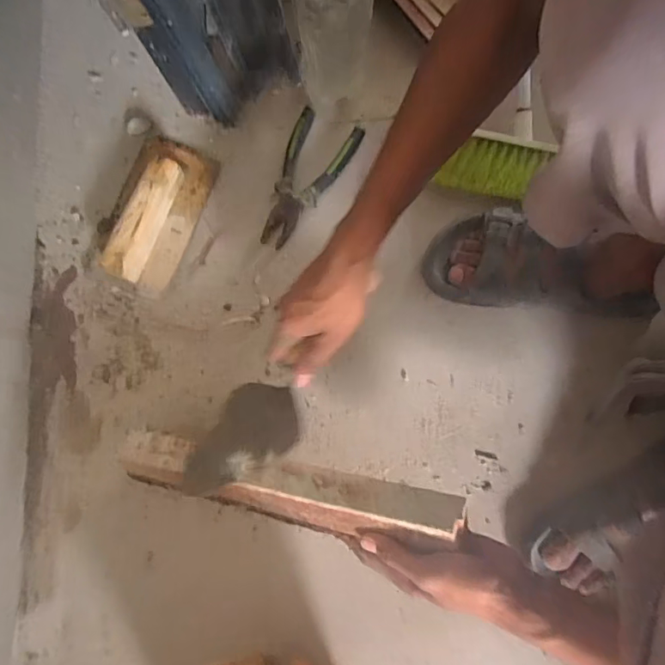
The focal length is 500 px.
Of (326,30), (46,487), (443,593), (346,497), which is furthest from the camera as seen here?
(46,487)

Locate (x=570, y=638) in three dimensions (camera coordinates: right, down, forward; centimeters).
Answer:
(17.0, 21.9, 35.5)

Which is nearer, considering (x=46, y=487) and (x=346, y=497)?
(x=346, y=497)

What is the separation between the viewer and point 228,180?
63.3cm

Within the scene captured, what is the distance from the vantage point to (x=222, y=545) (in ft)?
1.788

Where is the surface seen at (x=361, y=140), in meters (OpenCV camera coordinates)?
(0.036, -0.243, 0.630)

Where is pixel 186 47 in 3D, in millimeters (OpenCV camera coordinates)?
(-148, -288, 502)

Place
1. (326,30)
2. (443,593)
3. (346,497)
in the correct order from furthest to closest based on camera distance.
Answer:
(326,30)
(346,497)
(443,593)

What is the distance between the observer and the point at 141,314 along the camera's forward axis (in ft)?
1.964

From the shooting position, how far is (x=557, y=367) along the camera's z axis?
56.2cm

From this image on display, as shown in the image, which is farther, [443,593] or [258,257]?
[258,257]

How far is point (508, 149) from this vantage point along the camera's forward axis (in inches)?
23.40

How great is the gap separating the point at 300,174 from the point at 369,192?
239 millimetres

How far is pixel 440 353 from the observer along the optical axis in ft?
1.912

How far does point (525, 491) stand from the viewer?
544mm

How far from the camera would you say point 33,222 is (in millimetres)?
619

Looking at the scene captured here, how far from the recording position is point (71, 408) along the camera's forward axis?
583 mm

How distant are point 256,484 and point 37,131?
52.4 cm

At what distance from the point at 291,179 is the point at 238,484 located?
36.7 cm

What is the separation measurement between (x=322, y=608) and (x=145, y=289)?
41.8cm

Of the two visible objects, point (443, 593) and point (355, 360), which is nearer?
point (443, 593)

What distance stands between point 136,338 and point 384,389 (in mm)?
301

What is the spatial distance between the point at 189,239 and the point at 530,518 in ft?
1.660
